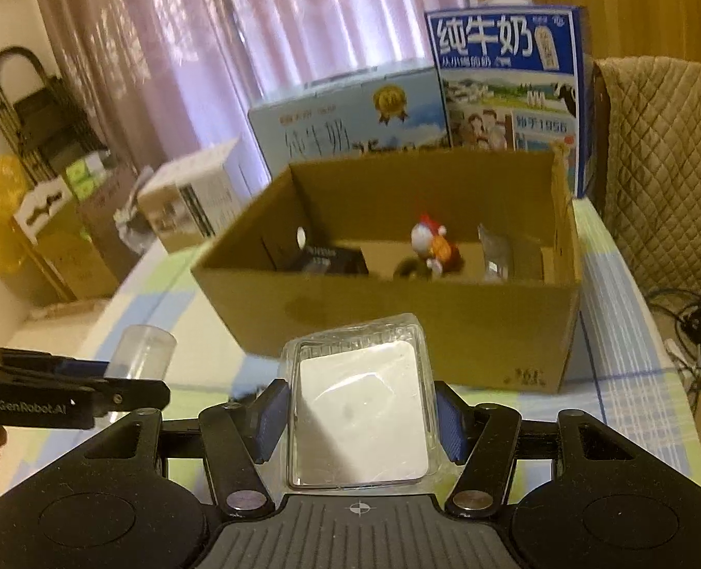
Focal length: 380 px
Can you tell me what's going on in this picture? A black gripper holds a clear plastic package with a white insert in front of an open cardboard box on a table, while another gripper reaches in from the left.
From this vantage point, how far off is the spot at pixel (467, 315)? about 10.3 inches
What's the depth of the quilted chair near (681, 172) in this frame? about 18.9 inches
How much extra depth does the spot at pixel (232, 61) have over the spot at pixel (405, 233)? about 31.7 inches
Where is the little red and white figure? Inside the open cardboard box.
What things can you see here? Two grippers, a clear plastic package, a clear cylinder, an open cardboard box with small items, milk cartons, a checked tablecloth, curtains and a quilted chair cover.
